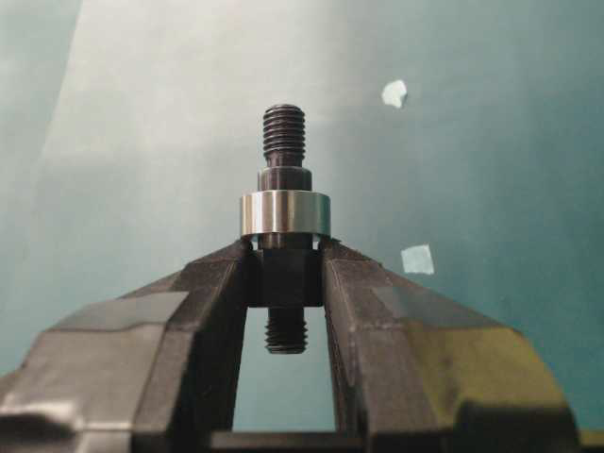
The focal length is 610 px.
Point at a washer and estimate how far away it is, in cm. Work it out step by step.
Pixel: (285, 213)
Edges: (242, 212), (329, 213)
Size in pixels = √((329 − 242)² + (213 − 212)²) = 87 px
True size ≈ 2.3 cm
Distance = focal length × true size / size in pixels = 610 × 2.3 / 87 = 16.1 cm
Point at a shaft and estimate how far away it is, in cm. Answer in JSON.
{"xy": [284, 132], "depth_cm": 16.0}
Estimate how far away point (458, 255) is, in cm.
22.5
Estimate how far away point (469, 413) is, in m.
0.064
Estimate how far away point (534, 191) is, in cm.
22.8
